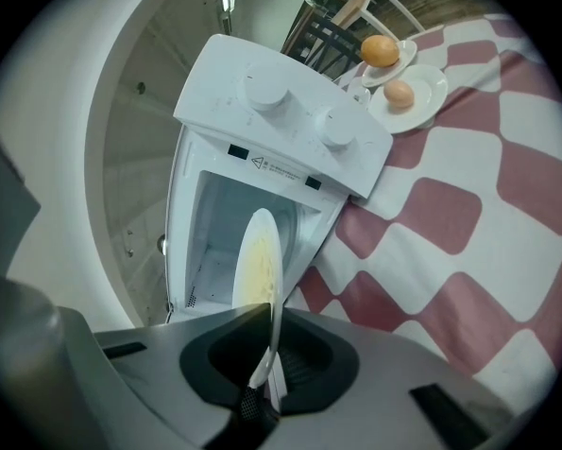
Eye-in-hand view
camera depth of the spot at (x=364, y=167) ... 15.1 centimetres
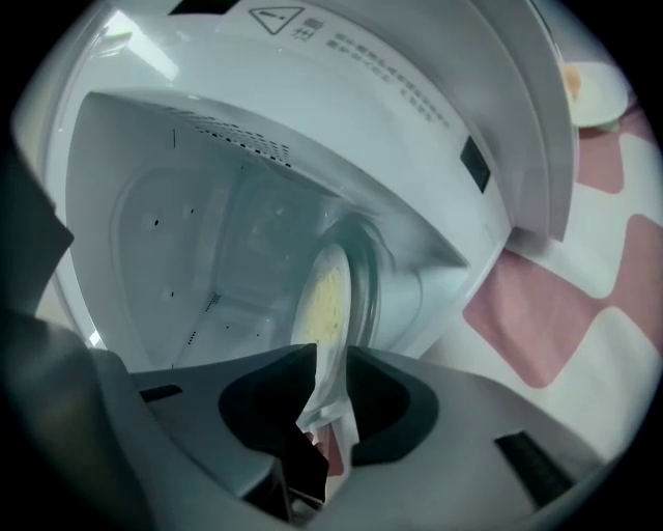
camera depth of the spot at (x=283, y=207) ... 26.0 centimetres
